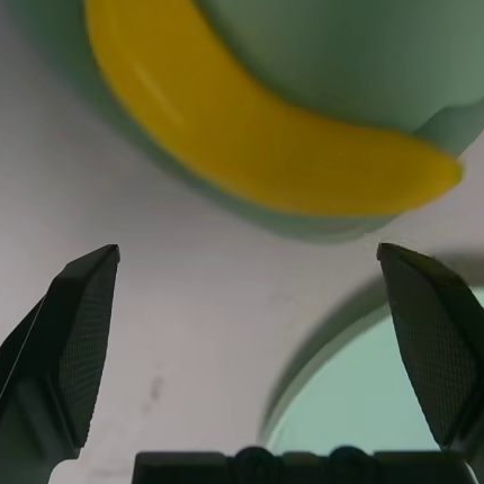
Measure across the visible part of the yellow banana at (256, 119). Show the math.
Physical span ≈ 14.3 cm
Opposite edges: (86, 3), (393, 213)
Apparent span = √((393 - 86)² + (213 - 3)²) = 372 px
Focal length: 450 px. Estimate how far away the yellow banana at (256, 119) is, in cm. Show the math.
Depth = focal length · physical span / apparent span = 450 · 14.3 / 372 = 17.3 cm
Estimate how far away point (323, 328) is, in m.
0.230
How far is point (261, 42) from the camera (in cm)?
17.2
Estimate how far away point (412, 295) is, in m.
0.106
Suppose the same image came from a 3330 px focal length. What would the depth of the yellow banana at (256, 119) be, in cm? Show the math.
Depth = focal length · physical span / apparent span = 3330 · 14.3 / 372 = 128.0 cm
